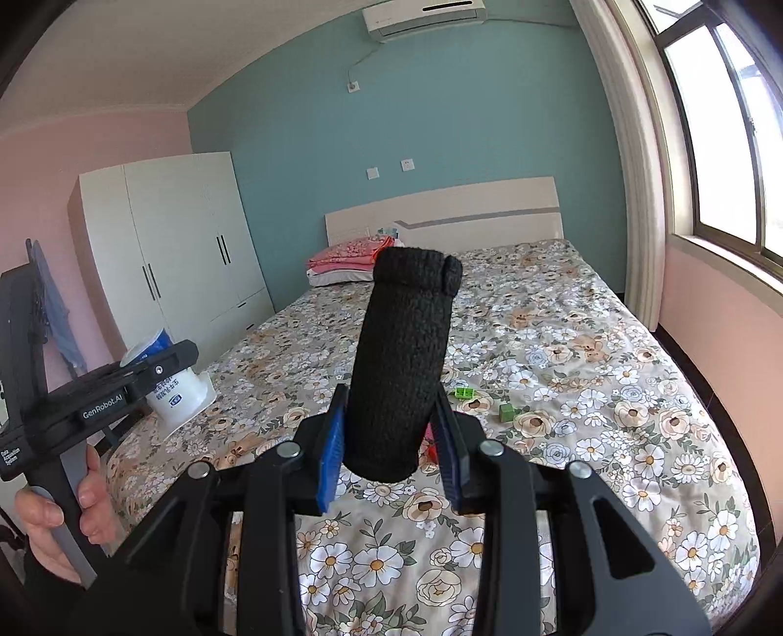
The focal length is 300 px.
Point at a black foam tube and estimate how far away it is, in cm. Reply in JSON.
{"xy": [403, 338], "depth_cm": 9.8}
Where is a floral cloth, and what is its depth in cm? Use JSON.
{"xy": [542, 338], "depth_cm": 85.5}
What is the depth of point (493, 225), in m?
1.918
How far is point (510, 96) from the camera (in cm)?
151.9
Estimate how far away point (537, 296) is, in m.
1.152
